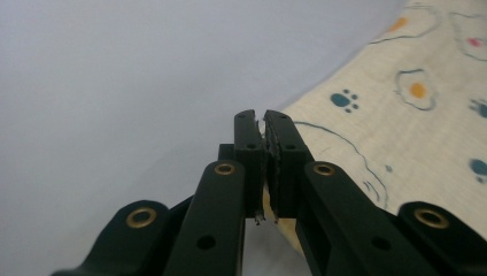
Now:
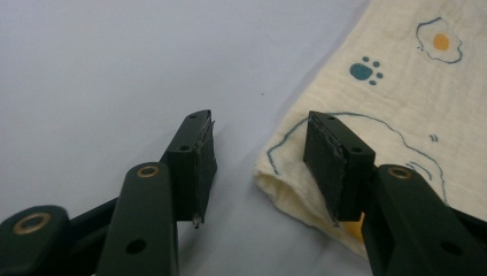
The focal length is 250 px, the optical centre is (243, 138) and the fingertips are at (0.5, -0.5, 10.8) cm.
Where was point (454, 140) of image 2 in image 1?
[404, 175]
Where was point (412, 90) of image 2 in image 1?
[380, 125]
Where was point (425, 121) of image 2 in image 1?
[385, 153]
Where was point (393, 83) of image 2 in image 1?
[365, 115]
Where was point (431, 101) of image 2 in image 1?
[394, 138]
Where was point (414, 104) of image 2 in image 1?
[379, 136]
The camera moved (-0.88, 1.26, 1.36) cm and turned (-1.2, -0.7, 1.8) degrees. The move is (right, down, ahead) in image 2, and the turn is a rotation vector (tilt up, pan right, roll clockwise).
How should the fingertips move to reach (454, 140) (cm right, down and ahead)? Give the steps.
Same point in image 1: (404, 175)
Lens distortion: small
Without the rotation = (404, 175) rotated by (1.2, 0.7, -1.8) degrees = (409, 165)
Parallax in x = 409 - 454 = -45 px
Pixels from centre = 409 - 243 = 166 px
Depth = (focal length * move right - pixels from centre * move ahead) / parallax = (250 * (-0.88) - 166 * 1.36) / (-45) = (-220 - 225.76) / (-45) = -445.76 / (-45) = 9.9 cm
Right of the camera = (x - centre x) * depth / focal length = (454 - 243) * 9.9 / 250 = 8.4 cm
Down from the camera = (y - centre y) * depth / focal length = (140 - 138) * 9.9 / 250 = 0.1 cm
Offset = (right, down, depth) - fingertips = (8.4, 0.1, 9.9) - (0.5, -0.5, 10.8) = (7.9, 0.6, -0.9) cm
Is that point where the fingertips would close? no
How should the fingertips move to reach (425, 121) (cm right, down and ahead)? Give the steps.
Same point in image 1: (385, 153)
Lens distortion: small
Without the rotation = (385, 153) rotated by (1.2, 0.7, -1.8) degrees = (389, 143)
Parallax in x = 389 - 425 = -36 px
Pixels from centre = 389 - 243 = 146 px
Depth = (focal length * move right - pixels from centre * move ahead) / parallax = (250 * (-0.88) - 146 * 1.36) / (-36) = (-220 - 198.56) / (-36) = -418.56 / (-36) = 11.6 cm
Right of the camera = (x - centre x) * depth / focal length = (425 - 243) * 11.6 / 250 = 8.4 cm
Down from the camera = (y - centre y) * depth / focal length = (121 - 138) * 11.6 / 250 = -0.8 cm
Offset = (right, down, depth) - fingertips = (8.4, -0.8, 11.6) - (0.5, -0.5, 10.8) = (7.9, -0.3, 0.8) cm
Is that point where the fingertips would close? no
